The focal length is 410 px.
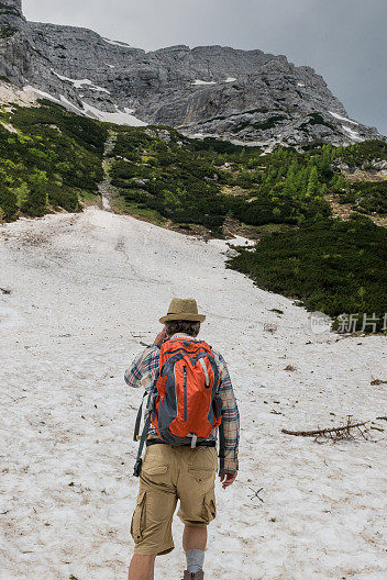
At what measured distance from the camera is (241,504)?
5099 mm

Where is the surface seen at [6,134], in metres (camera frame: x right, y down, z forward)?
(-20.62, -16.93, 46.39)

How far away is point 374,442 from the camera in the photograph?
730 centimetres

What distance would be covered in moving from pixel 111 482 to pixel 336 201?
51094mm

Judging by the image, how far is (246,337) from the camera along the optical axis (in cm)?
1640

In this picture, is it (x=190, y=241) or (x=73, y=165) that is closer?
(x=190, y=241)

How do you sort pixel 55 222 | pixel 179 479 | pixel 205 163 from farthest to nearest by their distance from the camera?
pixel 205 163
pixel 55 222
pixel 179 479

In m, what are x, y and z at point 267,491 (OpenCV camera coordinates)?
(1.02, 2.78, 5.44)

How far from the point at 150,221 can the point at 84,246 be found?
12.5m

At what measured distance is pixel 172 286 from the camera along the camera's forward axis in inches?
969

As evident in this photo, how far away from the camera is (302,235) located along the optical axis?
36624 mm

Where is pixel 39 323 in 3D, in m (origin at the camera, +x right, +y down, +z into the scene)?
(-5.64, 1.25, 14.85)

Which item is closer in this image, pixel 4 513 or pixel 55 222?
pixel 4 513

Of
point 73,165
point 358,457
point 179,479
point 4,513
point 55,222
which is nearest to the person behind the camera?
point 179,479

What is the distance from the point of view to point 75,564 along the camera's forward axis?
3.70 meters

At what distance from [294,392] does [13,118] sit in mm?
59817

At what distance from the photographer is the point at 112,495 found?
5.06 meters

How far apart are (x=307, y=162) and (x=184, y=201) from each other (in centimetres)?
3516

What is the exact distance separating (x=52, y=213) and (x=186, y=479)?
107ft

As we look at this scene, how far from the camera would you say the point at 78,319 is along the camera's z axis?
16.4 meters

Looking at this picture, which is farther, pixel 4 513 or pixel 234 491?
pixel 234 491

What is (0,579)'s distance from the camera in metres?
3.30

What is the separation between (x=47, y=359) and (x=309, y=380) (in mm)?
7177
